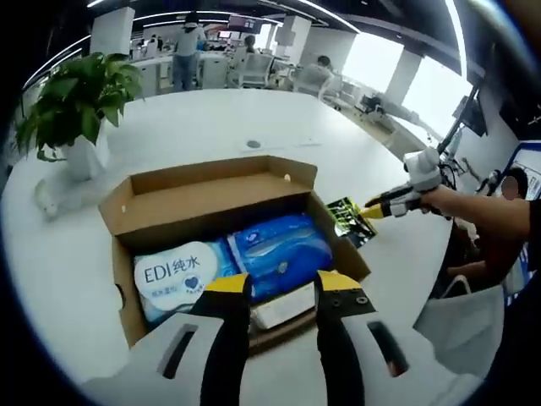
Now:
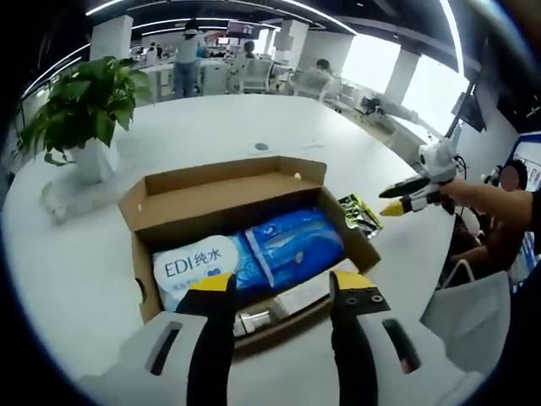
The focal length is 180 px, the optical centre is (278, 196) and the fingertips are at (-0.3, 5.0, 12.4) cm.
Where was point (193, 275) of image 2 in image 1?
[172, 282]
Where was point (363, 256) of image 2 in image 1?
[352, 267]
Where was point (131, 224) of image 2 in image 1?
[112, 228]
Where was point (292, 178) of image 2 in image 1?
[281, 179]
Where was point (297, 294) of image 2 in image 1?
[278, 307]
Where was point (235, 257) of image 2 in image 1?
[214, 265]
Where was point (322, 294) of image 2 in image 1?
[306, 307]
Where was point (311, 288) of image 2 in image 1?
[294, 300]
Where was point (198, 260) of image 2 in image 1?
[176, 267]
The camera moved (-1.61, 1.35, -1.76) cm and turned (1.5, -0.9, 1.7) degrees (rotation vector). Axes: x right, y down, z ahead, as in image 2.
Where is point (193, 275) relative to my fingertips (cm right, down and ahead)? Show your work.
Same point in image 1: (172, 282)
Lens distortion: too large to triangulate
Depth by eye ≈ 17.4 cm
Right of the camera ≈ -9.6 cm
Down from the camera ≈ 8.9 cm
From the fingertips = (right, down, depth) − fingertips = (-9.6, 8.9, 17.4) − (-0.3, 5.0, 12.4) = (-9.3, 3.9, 5.0) cm
Between the fingers? no
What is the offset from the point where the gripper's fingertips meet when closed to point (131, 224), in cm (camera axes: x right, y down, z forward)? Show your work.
Same point in image 1: (112, 228)
Lens distortion: too large to triangulate
Depth by eye ≈ 16.6 cm
Right of the camera ≈ -18.3 cm
Down from the camera ≈ 3.5 cm
From the fingertips = (right, down, depth) − fingertips = (-18.3, 3.5, 16.6) − (-0.3, 5.0, 12.4) = (-18.0, -1.5, 4.2) cm
Between the fingers? no
